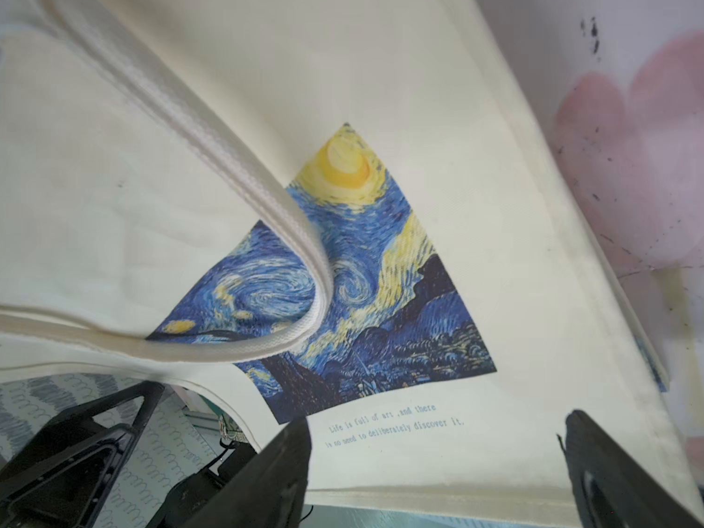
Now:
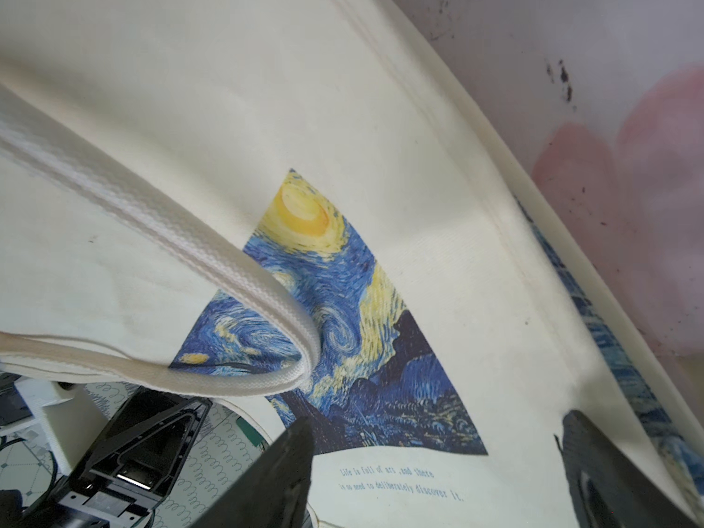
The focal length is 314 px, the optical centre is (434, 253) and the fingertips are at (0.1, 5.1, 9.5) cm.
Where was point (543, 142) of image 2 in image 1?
[569, 87]
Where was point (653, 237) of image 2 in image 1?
[646, 169]
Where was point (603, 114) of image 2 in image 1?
[621, 65]
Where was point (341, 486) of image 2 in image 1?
[327, 444]
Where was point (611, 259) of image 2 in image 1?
[611, 189]
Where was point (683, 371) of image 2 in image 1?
[654, 282]
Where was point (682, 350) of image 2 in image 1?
[657, 264]
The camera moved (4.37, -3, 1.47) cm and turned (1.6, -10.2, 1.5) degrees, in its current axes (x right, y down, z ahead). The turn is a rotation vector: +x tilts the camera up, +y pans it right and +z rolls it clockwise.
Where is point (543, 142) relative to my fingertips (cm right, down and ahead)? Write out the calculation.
In image 1: (569, 87)
Lens distortion: small
Without the rotation = (569, 87) rotated by (-1.6, 10.2, -1.5) degrees = (634, 78)
Disparity in x = 634 - 543 = 91 px
Pixels from centre = 634 - 434 = 200 px
Depth = (focal length * move right - pixels from centre * move ahead) / disparity = (314 * 4.37 - 200 * 1.47) / 91 = (1372.18 - 294) / 91 = 1078.18 / 91 = 11.8 cm
Right of the camera ~ 4.1 cm
Down from the camera ~ -3.9 cm
From the fingertips = (right, down, depth) - fingertips = (4.1, -3.9, 11.8) - (0.1, 5.1, 9.5) = (4.0, -9.0, 2.3) cm
Is that point where the fingertips would close? no
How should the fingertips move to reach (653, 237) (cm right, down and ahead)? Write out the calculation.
In image 1: (646, 169)
Lens distortion: small
Without the rotation = (646, 169) rotated by (-1.6, 10.2, -1.5) degrees = (735, 159)
Disparity in x = 735 - 653 = 82 px
Pixels from centre = 735 - 434 = 301 px
Depth = (focal length * move right - pixels from centre * move ahead) / disparity = (314 * 4.37 - 301 * 1.47) / 82 = (1372.18 - 442.47) / 82 = 929.71 / 82 = 11.3 cm
Right of the camera = (x - centre x) * depth / focal length = (653 - 434) * 11.3 / 314 = 7.9 cm
Down from the camera = (y - centre y) * depth / focal length = (237 - 253) * 11.3 / 314 = -0.6 cm
From the fingertips = (right, down, depth) - fingertips = (7.9, -0.6, 11.3) - (0.1, 5.1, 9.5) = (7.8, -5.7, 1.8) cm
Is that point where the fingertips would close? no
